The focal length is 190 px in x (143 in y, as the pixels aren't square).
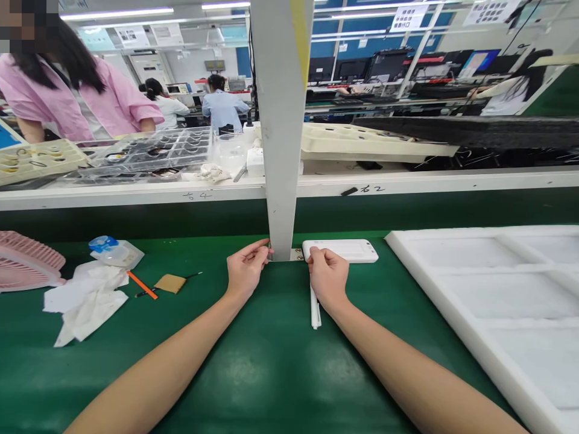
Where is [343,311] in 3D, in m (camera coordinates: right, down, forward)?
(0.080, 0.190, 0.306)

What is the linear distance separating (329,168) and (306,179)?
0.09m

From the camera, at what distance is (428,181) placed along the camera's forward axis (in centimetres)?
32.8

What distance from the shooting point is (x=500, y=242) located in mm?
481

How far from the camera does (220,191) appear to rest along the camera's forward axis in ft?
0.93

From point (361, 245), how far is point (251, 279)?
25.8 cm

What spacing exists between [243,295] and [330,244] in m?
0.23

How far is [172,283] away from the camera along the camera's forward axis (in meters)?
0.36

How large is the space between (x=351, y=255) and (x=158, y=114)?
3.960 feet

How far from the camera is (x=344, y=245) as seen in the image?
0.44 metres

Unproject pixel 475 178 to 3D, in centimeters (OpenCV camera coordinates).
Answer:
(28.9, -8.1, 33.9)

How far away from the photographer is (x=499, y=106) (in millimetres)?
2469

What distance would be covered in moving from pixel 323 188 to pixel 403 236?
0.28 m

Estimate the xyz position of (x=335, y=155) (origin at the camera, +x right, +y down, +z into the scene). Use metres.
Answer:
(0.062, -0.113, 0.272)

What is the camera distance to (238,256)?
0.34 meters

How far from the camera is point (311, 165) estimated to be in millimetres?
373

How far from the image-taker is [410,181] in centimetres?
32.4

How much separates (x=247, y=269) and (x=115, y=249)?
0.911 feet
